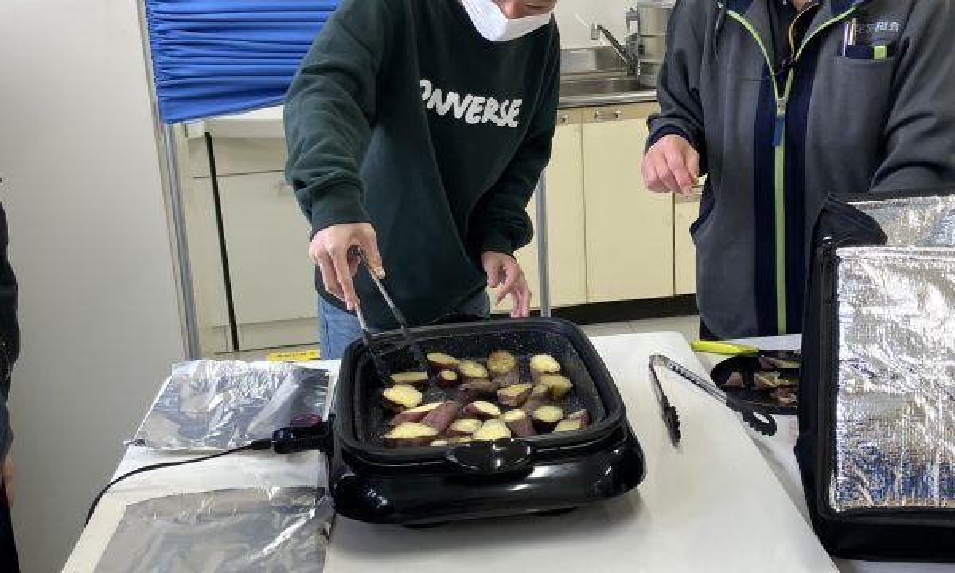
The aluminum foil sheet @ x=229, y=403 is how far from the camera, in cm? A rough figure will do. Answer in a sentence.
The aluminum foil sheet @ x=229, y=403 sits 222 centimeters from the camera.
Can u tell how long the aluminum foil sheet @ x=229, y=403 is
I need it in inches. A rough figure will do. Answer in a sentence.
The real-world length of the aluminum foil sheet @ x=229, y=403 comes to approximately 11 inches.
